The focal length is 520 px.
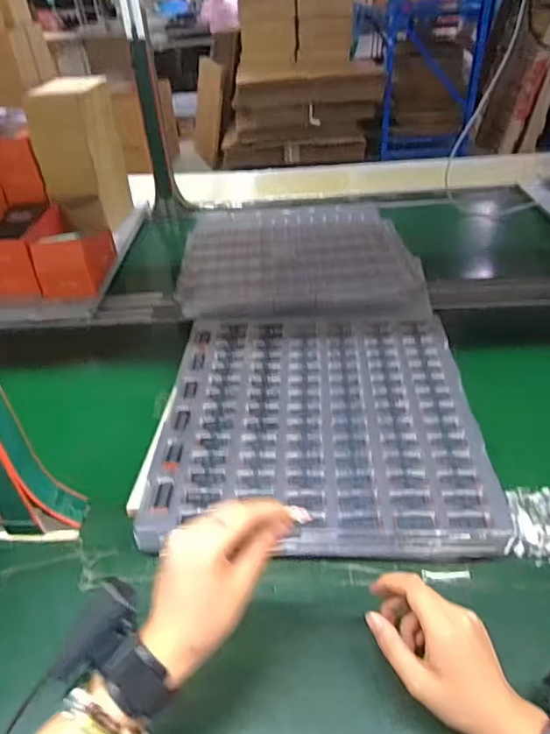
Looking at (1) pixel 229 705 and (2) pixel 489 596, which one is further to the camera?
(2) pixel 489 596

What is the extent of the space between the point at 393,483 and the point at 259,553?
0.236m

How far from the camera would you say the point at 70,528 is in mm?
607

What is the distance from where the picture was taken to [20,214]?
3.367ft

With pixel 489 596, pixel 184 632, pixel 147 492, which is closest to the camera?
pixel 184 632

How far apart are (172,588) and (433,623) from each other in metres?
0.213

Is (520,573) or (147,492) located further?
(147,492)

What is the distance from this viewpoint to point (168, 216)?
4.536 feet

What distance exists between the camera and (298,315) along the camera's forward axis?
84.3 cm

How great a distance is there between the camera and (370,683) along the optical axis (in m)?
0.462

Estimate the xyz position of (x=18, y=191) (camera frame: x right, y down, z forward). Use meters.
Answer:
(-0.589, -0.404, 1.198)

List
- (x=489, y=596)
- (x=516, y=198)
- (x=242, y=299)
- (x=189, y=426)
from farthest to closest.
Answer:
1. (x=516, y=198)
2. (x=242, y=299)
3. (x=189, y=426)
4. (x=489, y=596)

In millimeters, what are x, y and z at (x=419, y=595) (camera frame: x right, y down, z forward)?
(120, 190, 433)

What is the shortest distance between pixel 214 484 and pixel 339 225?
2.311 feet

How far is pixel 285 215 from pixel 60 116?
501mm

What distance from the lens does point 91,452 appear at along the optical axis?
1.313 meters

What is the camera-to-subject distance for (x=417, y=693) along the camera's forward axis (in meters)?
0.412

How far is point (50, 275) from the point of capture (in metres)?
0.966

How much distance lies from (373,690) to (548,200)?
1.313 meters

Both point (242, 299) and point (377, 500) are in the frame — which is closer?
point (377, 500)

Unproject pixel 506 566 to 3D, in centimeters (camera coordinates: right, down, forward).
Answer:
(23.8, 20.4, 53.4)

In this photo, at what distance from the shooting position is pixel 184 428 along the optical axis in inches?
26.12

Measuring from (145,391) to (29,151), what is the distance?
0.608m
